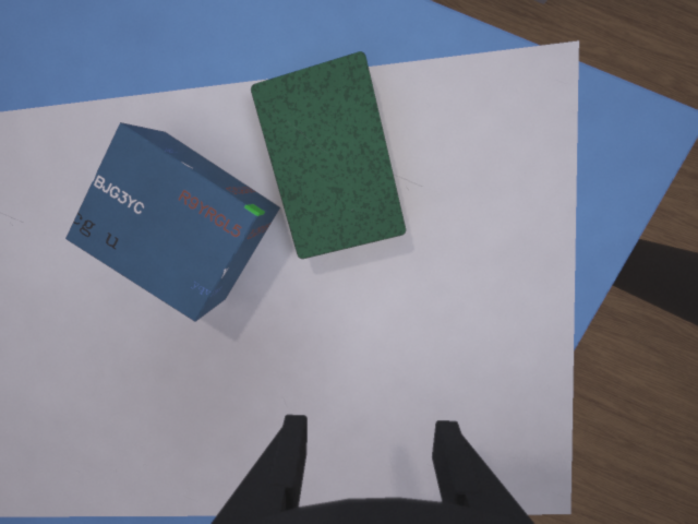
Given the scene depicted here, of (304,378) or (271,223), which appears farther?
(304,378)

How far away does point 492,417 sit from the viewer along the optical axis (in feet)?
0.88

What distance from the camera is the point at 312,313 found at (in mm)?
265

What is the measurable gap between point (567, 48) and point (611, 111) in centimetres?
4.3

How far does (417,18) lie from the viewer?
0.23m

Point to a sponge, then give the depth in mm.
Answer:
(329, 156), 220 mm

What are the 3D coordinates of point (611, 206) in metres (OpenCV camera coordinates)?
(0.152, -0.032, 0.235)

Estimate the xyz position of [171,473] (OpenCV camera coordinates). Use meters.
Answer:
(-0.131, 0.156, 0.300)

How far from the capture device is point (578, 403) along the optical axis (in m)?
1.00

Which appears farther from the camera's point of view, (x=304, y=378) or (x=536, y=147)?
(x=304, y=378)

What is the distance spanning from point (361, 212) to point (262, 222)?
0.06m

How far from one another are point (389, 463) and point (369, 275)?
0.13 metres

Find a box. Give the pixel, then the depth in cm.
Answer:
(170, 219), 21.4 cm

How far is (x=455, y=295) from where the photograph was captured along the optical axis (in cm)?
25.4

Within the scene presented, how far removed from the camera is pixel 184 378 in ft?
0.93

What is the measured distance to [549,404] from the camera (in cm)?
26.3

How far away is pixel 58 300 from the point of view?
0.918 feet

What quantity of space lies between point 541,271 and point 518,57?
0.12 meters

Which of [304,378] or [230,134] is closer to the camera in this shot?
[230,134]
